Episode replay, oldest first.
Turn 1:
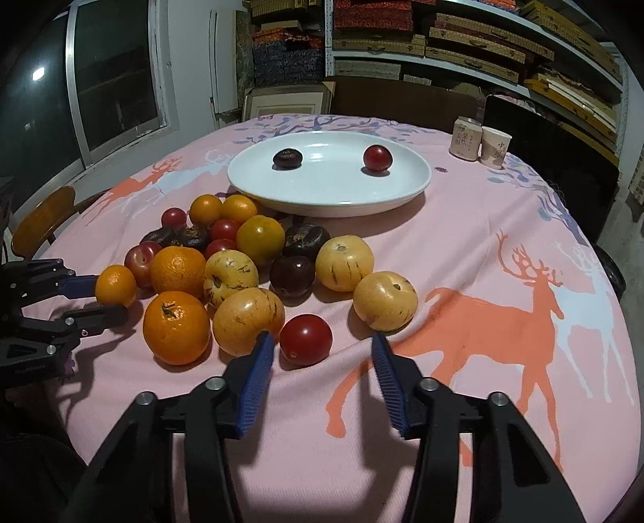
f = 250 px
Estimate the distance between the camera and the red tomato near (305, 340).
Estimated at 0.127 meters.

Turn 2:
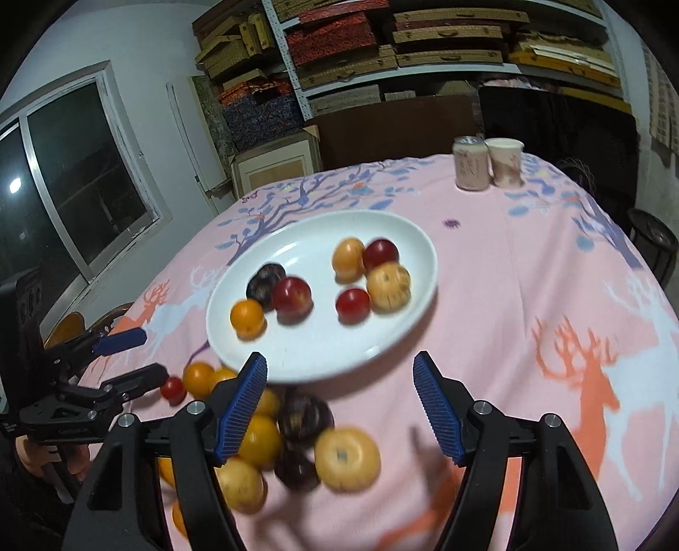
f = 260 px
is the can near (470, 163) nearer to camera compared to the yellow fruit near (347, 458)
No.

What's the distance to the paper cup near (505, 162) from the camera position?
Estimated at 0.346 meters.

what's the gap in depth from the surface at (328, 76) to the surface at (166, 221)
Just about 0.202 meters.

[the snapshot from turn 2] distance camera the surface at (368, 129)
Approximately 1.164 meters.

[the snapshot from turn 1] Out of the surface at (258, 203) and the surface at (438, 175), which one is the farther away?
It's the surface at (438, 175).

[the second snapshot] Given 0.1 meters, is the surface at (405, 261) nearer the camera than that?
No.

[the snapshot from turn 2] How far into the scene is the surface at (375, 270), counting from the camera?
Approximately 0.241 meters.

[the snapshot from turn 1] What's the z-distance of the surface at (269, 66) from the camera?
Roughly 1.253 meters from the viewpoint.

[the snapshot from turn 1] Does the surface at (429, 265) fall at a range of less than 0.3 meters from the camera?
Yes.

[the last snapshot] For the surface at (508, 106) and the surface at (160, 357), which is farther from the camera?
The surface at (508, 106), I'd say.

